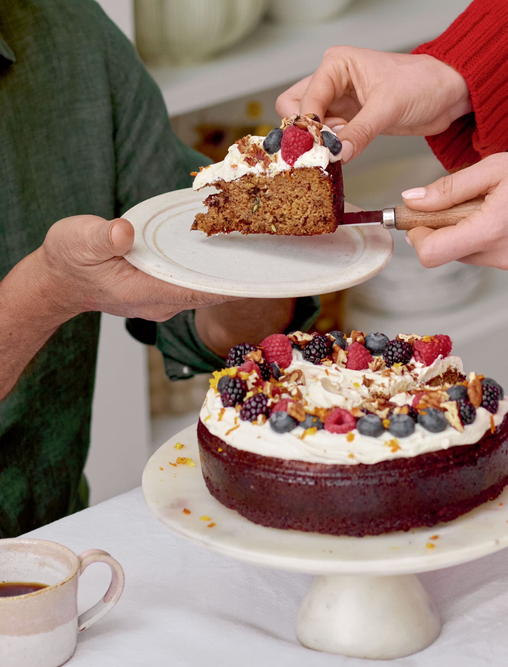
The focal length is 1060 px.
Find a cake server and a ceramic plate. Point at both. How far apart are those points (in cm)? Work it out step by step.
Cake server: pixel (413, 217), depth ≈ 79.0 cm
Ceramic plate: pixel (250, 252), depth ≈ 78.7 cm
Difference in the image plane ≈ 12.5 cm
Depth difference = 79.0 − 78.7 = 0.3 cm
Straight-line distance = √(difference in the image plane² + depth difference²) = √(12.5² + 0.3²) = 12.5 cm
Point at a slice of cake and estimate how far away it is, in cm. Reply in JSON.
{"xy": [276, 183], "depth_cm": 81.3}
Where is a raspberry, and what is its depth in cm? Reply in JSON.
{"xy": [295, 143], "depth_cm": 78.5}
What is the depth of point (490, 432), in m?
0.685
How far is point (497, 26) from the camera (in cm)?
86.9
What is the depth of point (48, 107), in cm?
98.7
